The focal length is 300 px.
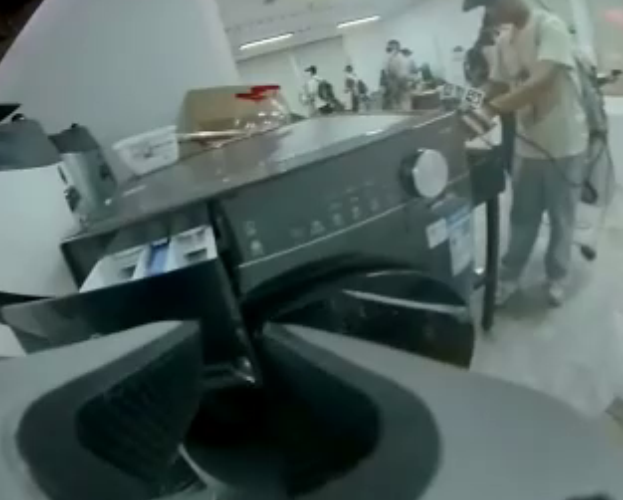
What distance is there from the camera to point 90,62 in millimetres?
1099

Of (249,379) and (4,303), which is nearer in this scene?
(249,379)

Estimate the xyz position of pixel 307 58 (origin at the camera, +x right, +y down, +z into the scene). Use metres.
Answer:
(0.066, -3.031, 4.262)

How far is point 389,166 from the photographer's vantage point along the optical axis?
386 mm

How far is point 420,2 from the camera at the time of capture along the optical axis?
4348mm

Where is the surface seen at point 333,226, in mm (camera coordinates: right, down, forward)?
(27, -28, 376)

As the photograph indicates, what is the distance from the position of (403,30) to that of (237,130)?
5172 millimetres

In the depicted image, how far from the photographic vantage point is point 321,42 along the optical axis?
4280 millimetres

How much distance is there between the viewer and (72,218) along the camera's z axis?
21.23 inches

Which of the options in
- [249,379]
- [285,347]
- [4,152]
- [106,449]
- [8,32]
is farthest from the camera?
[8,32]

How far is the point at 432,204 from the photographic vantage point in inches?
17.07

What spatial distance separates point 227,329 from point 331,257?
19.3 cm

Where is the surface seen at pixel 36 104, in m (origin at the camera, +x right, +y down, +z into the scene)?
(-1.417, -0.714, 1.022)

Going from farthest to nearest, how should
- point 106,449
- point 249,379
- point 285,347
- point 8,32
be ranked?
point 8,32 > point 249,379 > point 285,347 > point 106,449

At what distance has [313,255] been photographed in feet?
1.25

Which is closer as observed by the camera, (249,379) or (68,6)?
(249,379)

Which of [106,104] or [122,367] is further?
[106,104]

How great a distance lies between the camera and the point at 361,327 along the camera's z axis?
40.2cm

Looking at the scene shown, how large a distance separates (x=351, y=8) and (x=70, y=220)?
5.52 metres

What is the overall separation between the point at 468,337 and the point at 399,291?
0.670 feet

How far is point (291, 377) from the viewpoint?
0.335ft

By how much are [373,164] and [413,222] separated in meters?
0.10

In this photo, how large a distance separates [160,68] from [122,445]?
183.3cm
